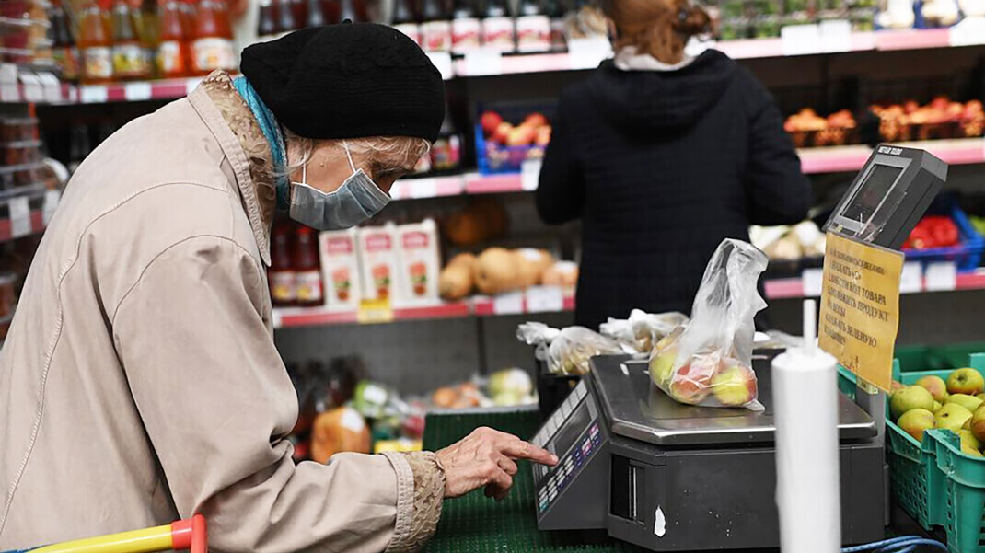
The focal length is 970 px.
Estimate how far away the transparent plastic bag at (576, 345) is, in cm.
188.9
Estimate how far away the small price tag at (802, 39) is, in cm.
340.0
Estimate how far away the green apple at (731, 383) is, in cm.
136.5
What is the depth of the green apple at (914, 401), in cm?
147.3
